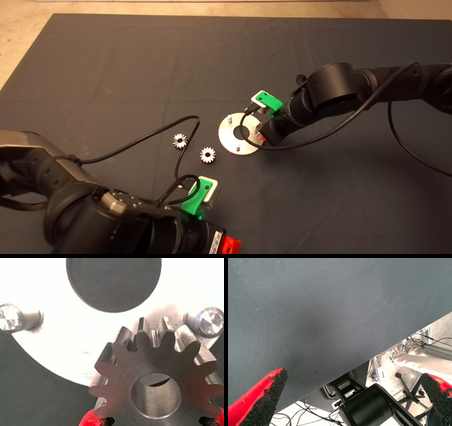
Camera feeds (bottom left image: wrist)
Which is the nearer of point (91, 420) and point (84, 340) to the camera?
point (91, 420)

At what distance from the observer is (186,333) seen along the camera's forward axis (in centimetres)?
8.4

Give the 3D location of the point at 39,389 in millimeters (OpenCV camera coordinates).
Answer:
(-43, 28, 161)

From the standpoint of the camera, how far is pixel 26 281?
147 mm

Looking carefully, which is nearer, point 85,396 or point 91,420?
point 91,420

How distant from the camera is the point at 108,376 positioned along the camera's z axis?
0.260ft

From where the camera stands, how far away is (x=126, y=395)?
80mm

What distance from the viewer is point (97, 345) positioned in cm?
14.9

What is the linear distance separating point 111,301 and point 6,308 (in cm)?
5.4

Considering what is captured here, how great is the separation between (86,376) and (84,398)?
0.61 inches

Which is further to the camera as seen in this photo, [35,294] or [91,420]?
[35,294]

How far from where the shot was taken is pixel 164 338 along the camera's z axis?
7.4 cm

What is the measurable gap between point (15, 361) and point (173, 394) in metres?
0.107

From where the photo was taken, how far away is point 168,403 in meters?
0.084

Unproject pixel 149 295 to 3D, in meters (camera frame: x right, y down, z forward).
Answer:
(0.021, -0.025, 0.146)

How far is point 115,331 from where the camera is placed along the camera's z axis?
0.147m

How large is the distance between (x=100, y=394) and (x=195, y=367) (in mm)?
29

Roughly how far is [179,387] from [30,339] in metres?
0.100

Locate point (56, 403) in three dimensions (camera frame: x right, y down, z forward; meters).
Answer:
(-0.033, 0.036, 0.161)

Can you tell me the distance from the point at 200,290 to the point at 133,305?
37 millimetres

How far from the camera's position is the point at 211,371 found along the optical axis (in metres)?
0.075
